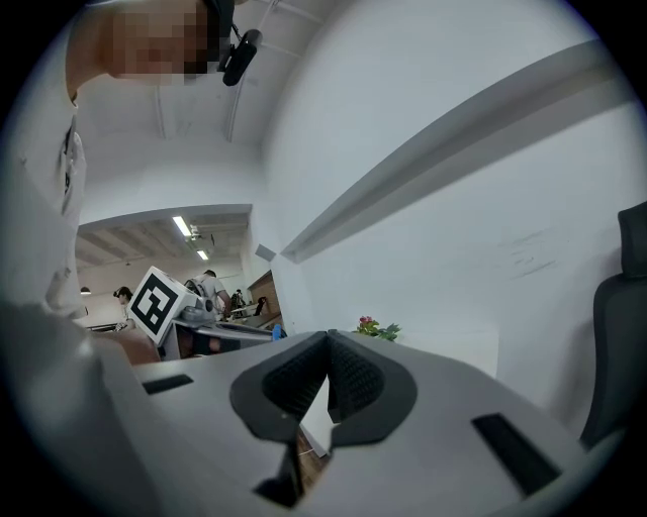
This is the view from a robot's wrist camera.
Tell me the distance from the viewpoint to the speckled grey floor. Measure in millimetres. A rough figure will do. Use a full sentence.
I'd need a view that shows the speckled grey floor, and this one doesn't.
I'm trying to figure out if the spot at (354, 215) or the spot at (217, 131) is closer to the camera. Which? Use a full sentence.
Of the two, the spot at (354, 215) and the spot at (217, 131), the one nearest the camera is the spot at (354, 215).
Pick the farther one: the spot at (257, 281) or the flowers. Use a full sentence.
Comparing the flowers and the spot at (257, 281), the more distant object is the spot at (257, 281).
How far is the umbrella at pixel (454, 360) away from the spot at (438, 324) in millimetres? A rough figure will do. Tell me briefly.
The camera can't see the umbrella from here.
